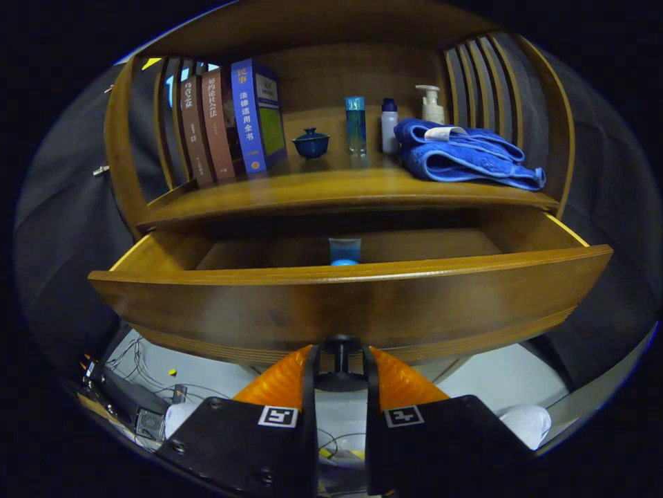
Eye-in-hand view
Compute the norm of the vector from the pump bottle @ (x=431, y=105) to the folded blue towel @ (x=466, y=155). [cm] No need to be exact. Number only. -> 24
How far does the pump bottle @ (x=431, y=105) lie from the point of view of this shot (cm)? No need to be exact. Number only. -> 33
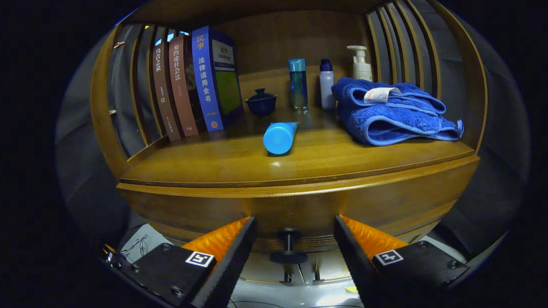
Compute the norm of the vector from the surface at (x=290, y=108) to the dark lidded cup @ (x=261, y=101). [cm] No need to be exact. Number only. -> 11
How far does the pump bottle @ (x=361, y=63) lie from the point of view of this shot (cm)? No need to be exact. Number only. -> 29
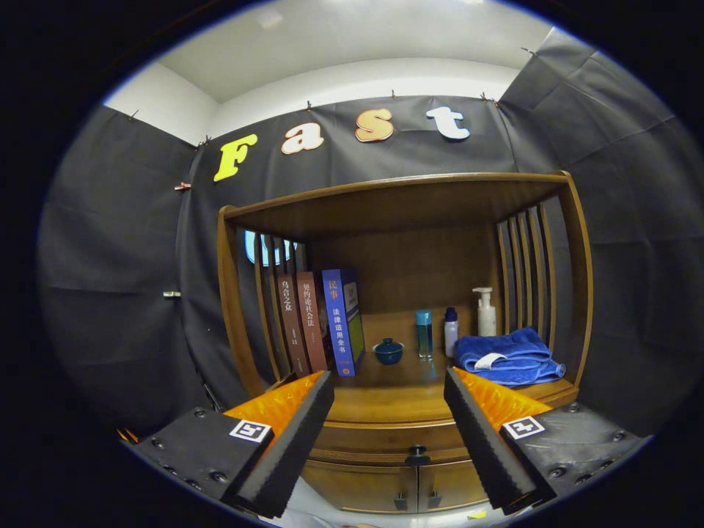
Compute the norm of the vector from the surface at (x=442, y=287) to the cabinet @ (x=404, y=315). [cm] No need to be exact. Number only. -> 14
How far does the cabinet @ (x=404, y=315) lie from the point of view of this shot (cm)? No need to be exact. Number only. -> 65
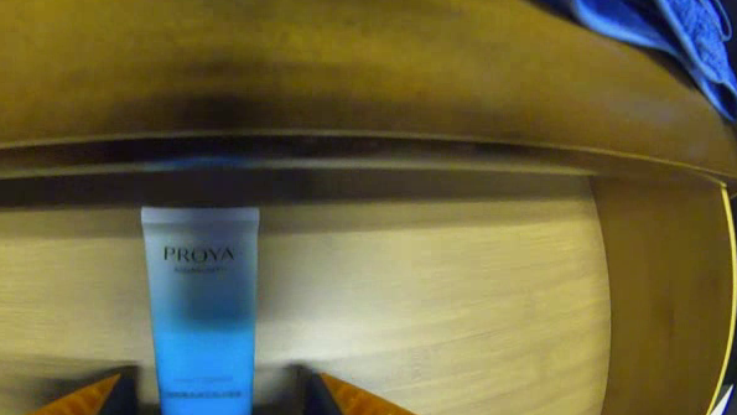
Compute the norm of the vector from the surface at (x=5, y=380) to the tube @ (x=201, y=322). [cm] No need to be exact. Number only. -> 11
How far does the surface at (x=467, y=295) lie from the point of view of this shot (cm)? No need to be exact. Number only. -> 20
